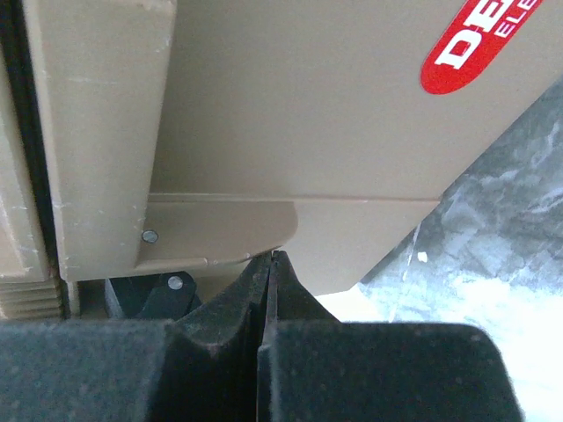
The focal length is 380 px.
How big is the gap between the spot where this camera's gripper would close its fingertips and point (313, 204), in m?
0.028

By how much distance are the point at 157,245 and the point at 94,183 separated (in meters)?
0.041

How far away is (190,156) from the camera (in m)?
0.118

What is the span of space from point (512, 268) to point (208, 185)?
136 millimetres

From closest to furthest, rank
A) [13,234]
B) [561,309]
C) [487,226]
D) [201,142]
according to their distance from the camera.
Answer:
1. [13,234]
2. [201,142]
3. [561,309]
4. [487,226]

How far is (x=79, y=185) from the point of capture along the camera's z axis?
0.078 metres

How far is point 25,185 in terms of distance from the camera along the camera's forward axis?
0.077 m

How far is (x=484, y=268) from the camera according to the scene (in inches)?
7.05

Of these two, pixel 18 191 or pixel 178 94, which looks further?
pixel 178 94

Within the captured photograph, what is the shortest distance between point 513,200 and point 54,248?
6.91 inches

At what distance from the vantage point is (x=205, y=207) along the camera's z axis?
0.134m

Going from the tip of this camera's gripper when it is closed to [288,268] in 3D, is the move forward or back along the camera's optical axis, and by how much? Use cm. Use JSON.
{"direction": "back", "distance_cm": 3.0}

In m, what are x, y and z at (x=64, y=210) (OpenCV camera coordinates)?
(-0.047, 0.000, 0.082)

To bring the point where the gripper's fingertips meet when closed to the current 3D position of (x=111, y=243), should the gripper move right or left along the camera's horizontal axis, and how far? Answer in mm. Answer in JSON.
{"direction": "left", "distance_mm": 39}

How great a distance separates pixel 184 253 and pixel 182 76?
0.052 m

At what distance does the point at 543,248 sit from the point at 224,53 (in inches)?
5.77

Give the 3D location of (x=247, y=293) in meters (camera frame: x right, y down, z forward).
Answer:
(-0.009, 0.021, 0.096)

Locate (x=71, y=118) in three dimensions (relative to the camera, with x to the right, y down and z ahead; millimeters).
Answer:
(-36, -16, 65)

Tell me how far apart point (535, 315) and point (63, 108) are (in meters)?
0.181

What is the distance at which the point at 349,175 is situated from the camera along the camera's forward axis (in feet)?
0.489

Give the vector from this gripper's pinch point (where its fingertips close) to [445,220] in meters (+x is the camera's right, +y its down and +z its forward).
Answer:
(0.090, -0.013, 0.050)

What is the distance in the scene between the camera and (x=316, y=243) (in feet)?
0.618

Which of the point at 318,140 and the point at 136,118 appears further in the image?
the point at 318,140

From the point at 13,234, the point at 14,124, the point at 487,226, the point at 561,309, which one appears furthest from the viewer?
the point at 487,226

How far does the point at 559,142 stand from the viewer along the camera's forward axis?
0.489 ft

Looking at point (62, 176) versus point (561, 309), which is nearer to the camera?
point (62, 176)

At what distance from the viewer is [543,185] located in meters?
0.155
